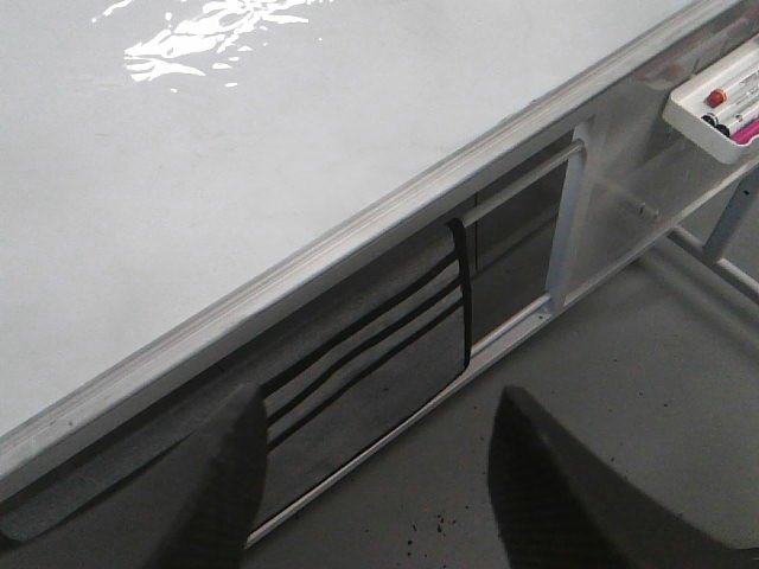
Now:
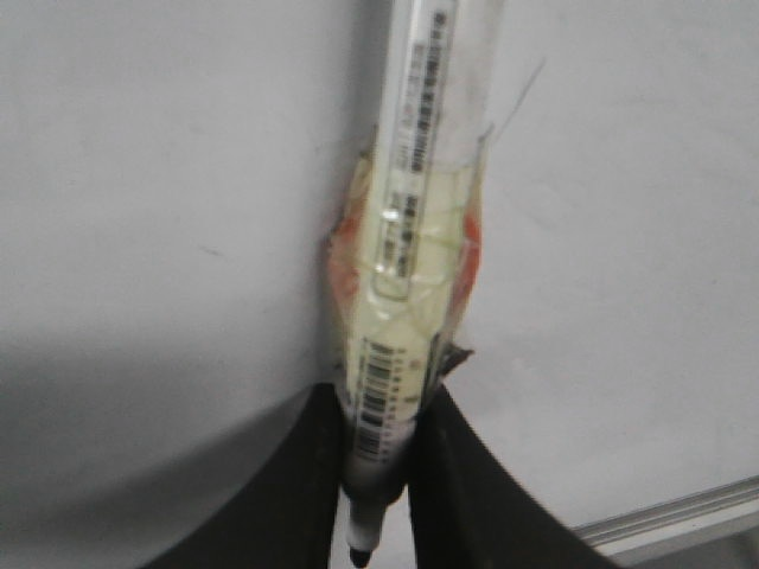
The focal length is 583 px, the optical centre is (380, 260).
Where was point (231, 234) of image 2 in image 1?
[101, 123]
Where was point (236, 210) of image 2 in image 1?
[98, 112]
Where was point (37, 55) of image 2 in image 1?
[6, 81]
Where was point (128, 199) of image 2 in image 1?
[57, 122]
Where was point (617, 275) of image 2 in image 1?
[278, 86]
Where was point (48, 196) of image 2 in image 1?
[29, 130]
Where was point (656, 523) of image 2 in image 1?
[392, 207]
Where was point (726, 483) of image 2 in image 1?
[420, 175]
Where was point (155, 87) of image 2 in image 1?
[48, 77]
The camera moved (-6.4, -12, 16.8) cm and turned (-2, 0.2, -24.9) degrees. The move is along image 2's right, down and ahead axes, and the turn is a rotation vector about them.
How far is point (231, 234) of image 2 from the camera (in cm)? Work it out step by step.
In image 1: (101, 123)
Lens distortion: small
Corrected for the turn = (101, 123) rotated by (2, -0.2, 24.9) degrees = (184, -5)
Parallax in y = -5 − 234 = -239 px
Pixels from centre = -5 − 260 = -265 px
Depth = (focal length × move down − pixels from centre × move ahead) / parallax = (583 × (-12) − (-265) × 16.8) / (-239) = (-6996 − (-4452)) / (-239) = -2544 / (-239) = 10.6 cm
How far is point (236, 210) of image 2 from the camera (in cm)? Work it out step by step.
In image 1: (98, 112)
Lens distortion: small
Corrected for the turn = (98, 112) rotated by (2, -0.2, 24.9) degrees = (186, -17)
Parallax in y = -17 − 210 = -227 px
Pixels from centre = -17 − 260 = -277 px
Depth = (focal length × move down − pixels from centre × move ahead) / parallax = (583 × (-12) − (-277) × 16.8) / (-227) = (-6996 − (-4653.6)) / (-227) = -2342.4 / (-227) = 10.3 cm
